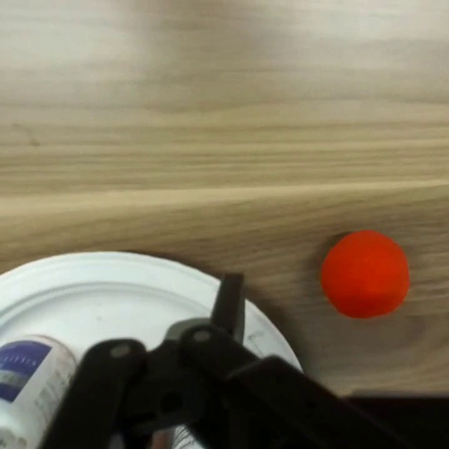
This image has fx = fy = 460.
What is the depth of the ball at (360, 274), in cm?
22.7
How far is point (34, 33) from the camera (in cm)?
22.1
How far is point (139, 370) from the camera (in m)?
0.10
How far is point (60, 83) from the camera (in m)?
0.23
